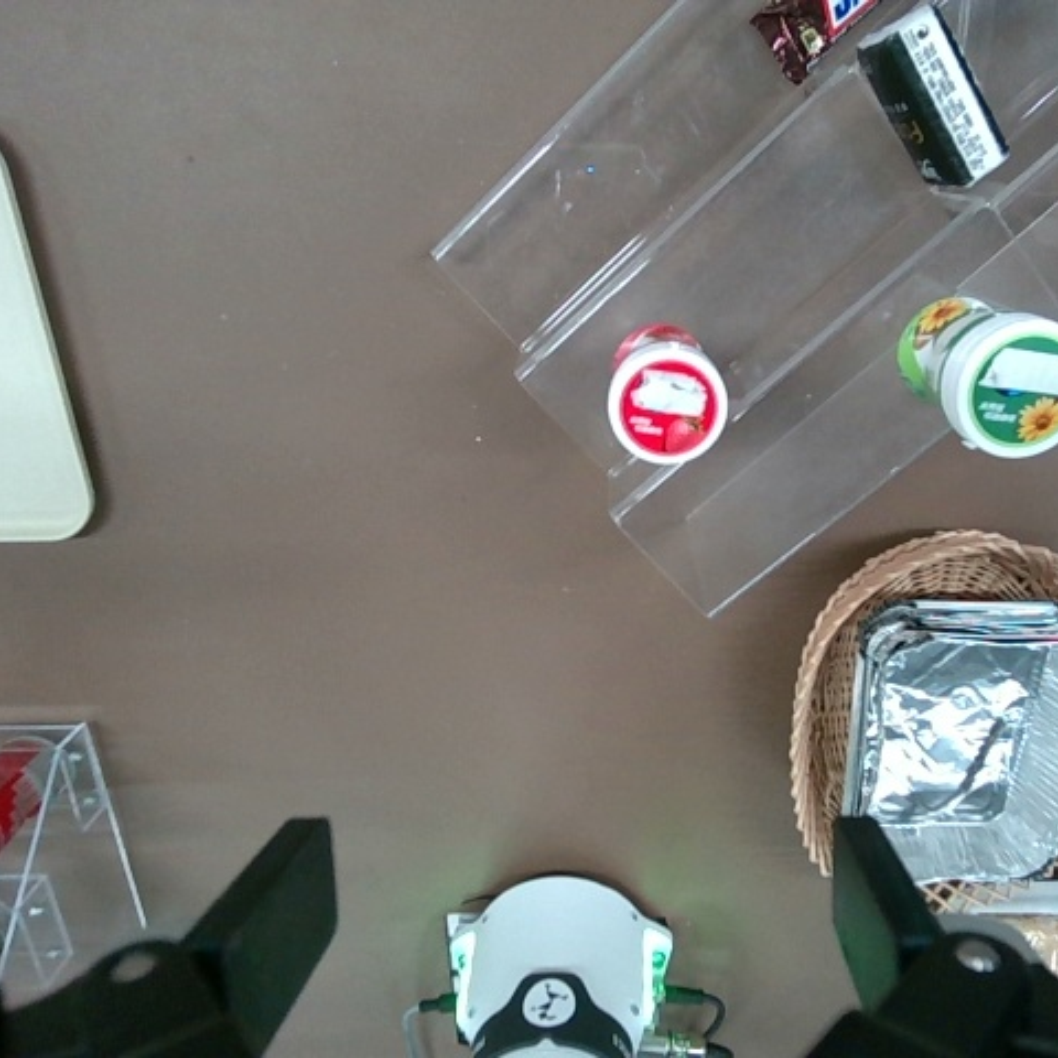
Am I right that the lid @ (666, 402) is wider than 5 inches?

No

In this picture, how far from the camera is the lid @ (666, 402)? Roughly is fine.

Close to 15 inches.

